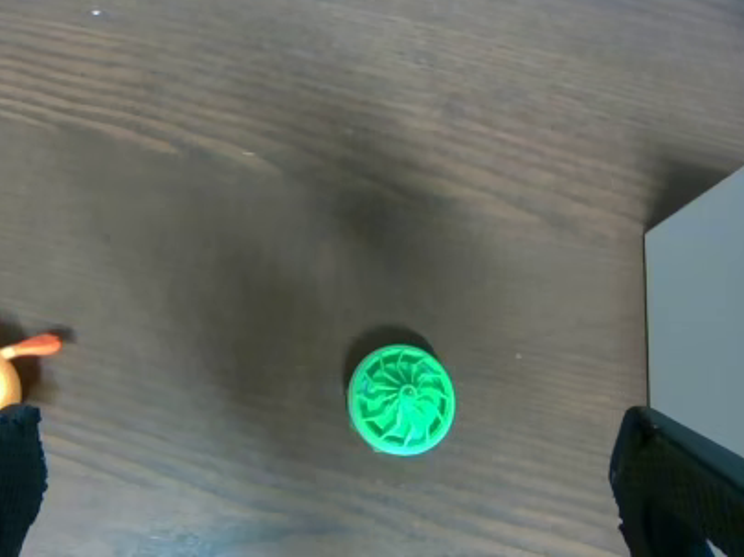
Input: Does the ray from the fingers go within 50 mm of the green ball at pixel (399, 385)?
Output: no
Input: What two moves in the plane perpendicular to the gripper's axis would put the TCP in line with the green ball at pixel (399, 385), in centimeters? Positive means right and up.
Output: 3.8, -12.2
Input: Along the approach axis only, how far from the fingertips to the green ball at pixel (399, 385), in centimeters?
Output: 15.4
